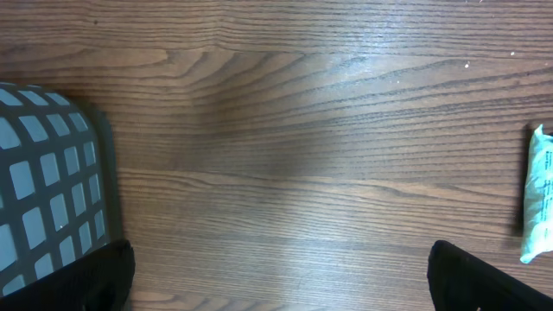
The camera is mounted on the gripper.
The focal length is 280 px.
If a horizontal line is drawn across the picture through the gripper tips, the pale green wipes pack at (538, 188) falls above it.
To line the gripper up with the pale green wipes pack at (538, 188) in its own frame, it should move 10 inches to the right and 3 inches down.
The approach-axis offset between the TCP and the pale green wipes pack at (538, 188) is 6 inches.
